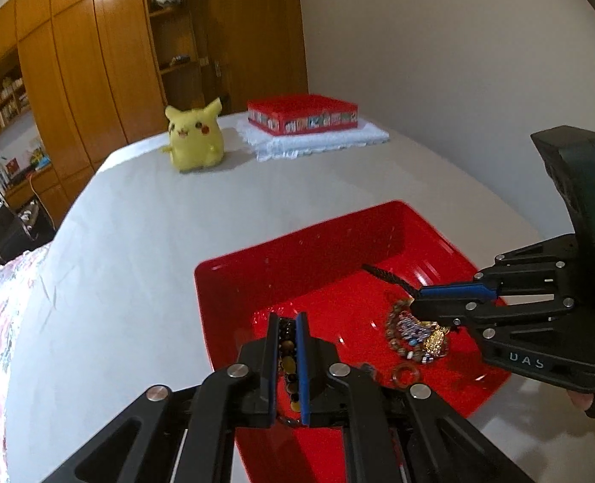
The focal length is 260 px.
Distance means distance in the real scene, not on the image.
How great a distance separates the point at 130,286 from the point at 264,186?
0.29 metres

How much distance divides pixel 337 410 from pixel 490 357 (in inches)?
3.58

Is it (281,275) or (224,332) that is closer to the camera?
(224,332)

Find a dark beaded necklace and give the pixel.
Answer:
(287, 360)

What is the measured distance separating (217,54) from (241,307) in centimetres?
251.1

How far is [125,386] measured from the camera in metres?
0.20

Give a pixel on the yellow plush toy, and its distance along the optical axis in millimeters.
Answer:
(195, 140), 486 millimeters

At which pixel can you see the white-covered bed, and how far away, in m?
(137,226), 0.409 m

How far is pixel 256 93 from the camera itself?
2.27 metres

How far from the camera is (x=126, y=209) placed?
46.0cm

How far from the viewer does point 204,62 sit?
1845 millimetres

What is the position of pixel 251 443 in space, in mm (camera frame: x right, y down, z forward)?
(-31, 142, 142)

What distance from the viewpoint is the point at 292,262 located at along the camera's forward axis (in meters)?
0.29

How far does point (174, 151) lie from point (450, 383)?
0.62 meters

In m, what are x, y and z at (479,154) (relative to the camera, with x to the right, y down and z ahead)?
(0.788, -0.385, 0.883)

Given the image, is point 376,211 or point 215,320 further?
point 376,211

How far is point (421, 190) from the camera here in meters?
0.44

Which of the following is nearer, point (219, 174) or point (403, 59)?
point (219, 174)

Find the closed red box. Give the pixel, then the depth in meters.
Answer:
(304, 113), 0.580 meters

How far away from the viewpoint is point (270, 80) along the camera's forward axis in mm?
2233

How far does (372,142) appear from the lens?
619 millimetres

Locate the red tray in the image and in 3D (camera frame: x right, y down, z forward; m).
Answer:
[244,269], at (-0.055, 0.029, 0.266)

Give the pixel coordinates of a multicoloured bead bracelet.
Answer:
(408,333)
